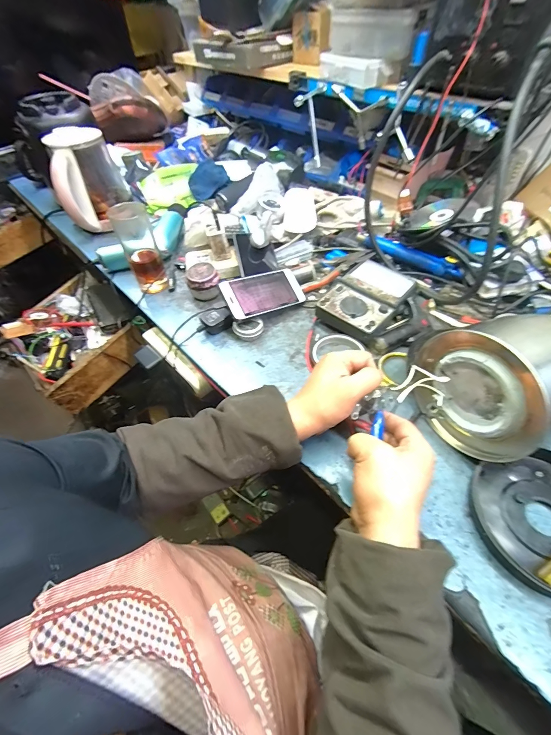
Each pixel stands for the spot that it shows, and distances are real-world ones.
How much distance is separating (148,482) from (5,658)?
20.1 cm

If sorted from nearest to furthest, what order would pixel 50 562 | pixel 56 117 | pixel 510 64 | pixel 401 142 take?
1. pixel 50 562
2. pixel 510 64
3. pixel 401 142
4. pixel 56 117

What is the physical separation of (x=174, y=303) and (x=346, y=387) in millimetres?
421

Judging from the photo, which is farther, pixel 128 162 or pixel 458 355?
pixel 128 162

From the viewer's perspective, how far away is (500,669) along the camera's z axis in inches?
25.37

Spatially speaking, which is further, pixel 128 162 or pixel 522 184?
pixel 128 162

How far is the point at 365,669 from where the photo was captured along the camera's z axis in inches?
9.68

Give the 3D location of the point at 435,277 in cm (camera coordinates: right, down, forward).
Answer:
(31.9, -17.8, 64.1)

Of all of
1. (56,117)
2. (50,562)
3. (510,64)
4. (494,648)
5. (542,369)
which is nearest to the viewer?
(50,562)

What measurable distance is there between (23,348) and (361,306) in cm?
78.8

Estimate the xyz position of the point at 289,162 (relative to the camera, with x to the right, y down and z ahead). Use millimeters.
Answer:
(35, -517, 815)

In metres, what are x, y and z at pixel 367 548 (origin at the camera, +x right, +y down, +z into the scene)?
(0.080, 0.157, 0.279)

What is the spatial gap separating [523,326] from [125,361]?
75.5 cm

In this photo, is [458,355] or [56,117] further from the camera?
[56,117]

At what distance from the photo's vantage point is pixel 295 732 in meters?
0.29

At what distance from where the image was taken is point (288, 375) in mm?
511

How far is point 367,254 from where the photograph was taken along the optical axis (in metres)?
0.66

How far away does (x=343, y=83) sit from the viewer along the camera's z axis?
2.139ft

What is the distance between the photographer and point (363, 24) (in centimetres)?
57.8

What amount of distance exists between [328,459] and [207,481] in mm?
155

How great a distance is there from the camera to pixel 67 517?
0.24 metres

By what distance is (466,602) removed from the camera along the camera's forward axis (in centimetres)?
32.1

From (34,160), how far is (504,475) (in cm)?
156.9
